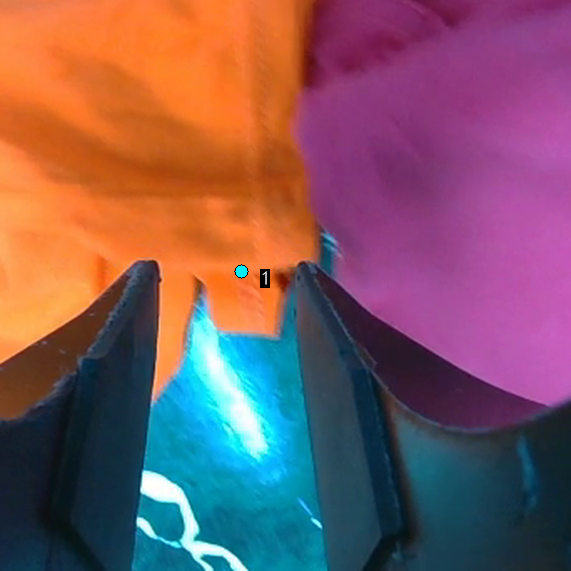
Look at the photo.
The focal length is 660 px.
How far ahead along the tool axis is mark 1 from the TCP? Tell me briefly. Depth-wise, along the approach, mark 1 lies in front of the fingers by 2.5 cm.
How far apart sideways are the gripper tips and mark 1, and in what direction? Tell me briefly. Compared with the fingertips, mark 1 sits off to the side by 0.5 cm right.
